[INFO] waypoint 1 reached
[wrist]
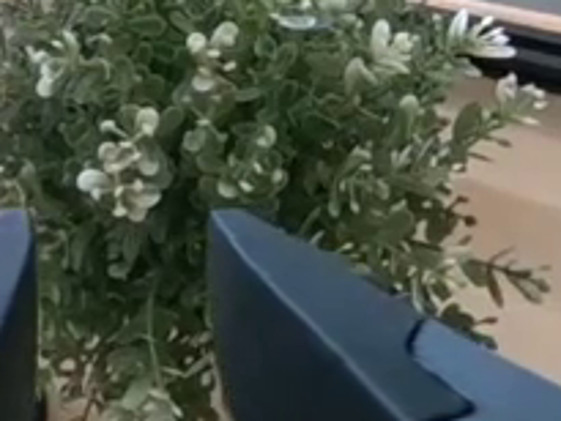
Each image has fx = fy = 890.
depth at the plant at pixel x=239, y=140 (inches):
8.7
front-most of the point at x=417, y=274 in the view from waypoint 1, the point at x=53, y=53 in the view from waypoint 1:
point at x=53, y=53 in the view from waypoint 1
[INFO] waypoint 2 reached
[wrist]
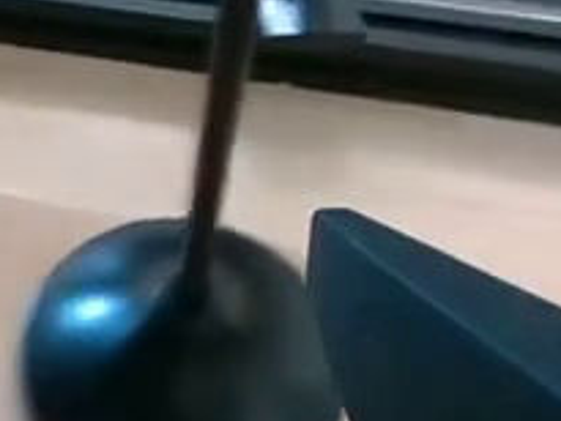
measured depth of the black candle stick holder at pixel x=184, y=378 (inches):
7.3
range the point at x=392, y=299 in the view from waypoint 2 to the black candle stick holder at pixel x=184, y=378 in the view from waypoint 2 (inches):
3.9
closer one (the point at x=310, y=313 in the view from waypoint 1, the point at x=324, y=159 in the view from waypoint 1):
point at x=310, y=313 in the view from waypoint 1
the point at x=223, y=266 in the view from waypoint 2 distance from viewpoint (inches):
7.9
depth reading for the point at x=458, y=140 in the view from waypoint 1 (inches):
10.5
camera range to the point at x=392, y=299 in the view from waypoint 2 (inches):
3.7
